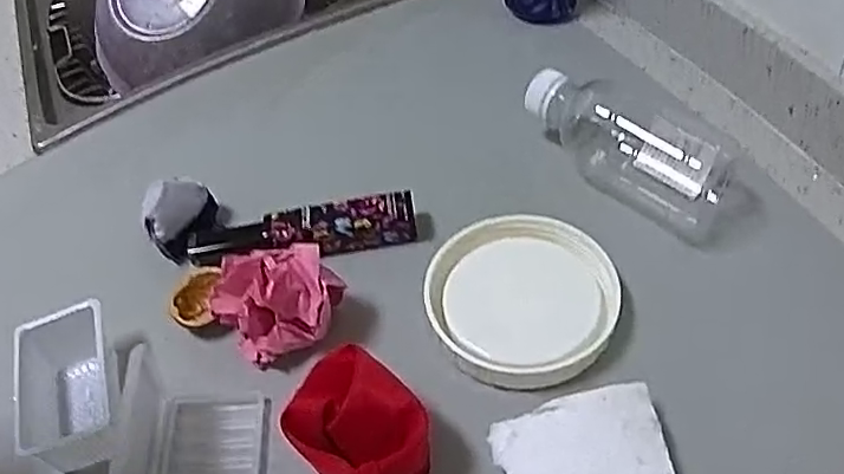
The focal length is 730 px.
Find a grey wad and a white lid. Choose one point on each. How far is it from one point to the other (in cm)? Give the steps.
Grey wad: pixel (174, 209), depth ≈ 37.7 cm
White lid: pixel (523, 298), depth ≈ 35.7 cm
Gap across the image ≈ 19.5 cm
Depth gap = 37.7 − 35.7 = 2.0 cm
Straight-line distance = √(gap across the image² + depth gap²) = √(19.5² + 2.0²) = 19.6 cm
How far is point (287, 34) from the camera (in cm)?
51.7
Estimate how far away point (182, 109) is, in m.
0.48
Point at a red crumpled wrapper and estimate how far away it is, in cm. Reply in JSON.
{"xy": [363, 434], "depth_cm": 28.4}
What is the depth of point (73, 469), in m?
0.32
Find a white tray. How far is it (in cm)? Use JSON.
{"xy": [62, 381], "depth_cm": 35.6}
